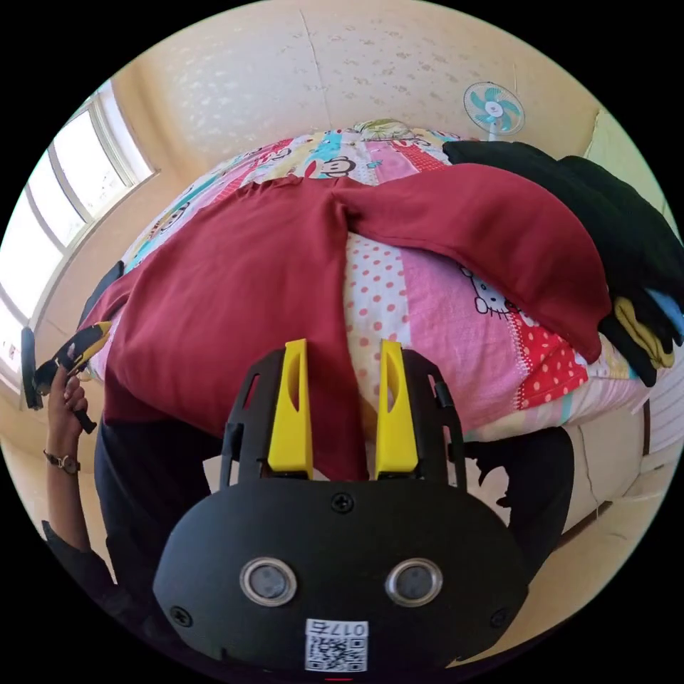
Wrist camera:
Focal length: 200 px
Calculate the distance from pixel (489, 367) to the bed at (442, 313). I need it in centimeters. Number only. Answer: 7.2
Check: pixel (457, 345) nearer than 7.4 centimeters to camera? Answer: no
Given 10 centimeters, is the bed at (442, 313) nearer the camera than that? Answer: no
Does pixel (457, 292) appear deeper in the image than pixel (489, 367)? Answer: yes
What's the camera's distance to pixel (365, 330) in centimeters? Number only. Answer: 19.4
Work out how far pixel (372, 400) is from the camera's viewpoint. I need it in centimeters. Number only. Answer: 17.2
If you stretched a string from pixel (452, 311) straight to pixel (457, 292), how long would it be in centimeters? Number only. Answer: 3.0
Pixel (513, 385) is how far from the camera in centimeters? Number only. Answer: 15.2
